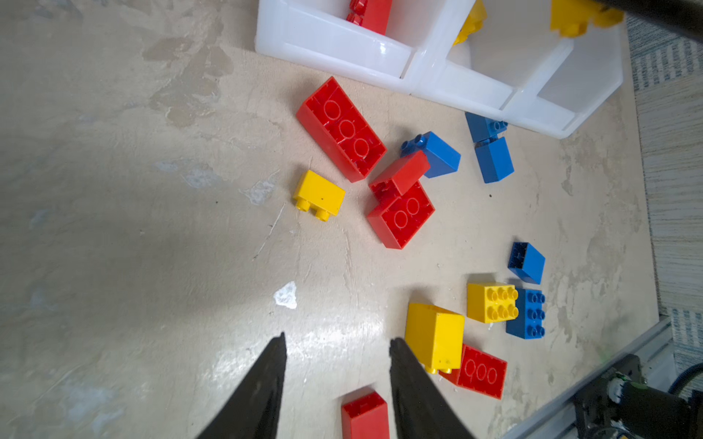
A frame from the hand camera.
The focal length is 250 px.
<question>Is the red lego at [330, 117] narrow enough to fit between the fingers when they open to 9 cm? (yes/no)</question>
<answer>Yes</answer>
<question>In terms of the image's left and right, which way does the blue square lego at [443, 157] go to reach the red lego at [330, 117]?</question>
<answer>Left</answer>
<question>From the camera's view, to reach the small yellow lego at [318, 194], which way must the blue square lego at [443, 157] travel horizontally?</question>
<answer>Left</answer>
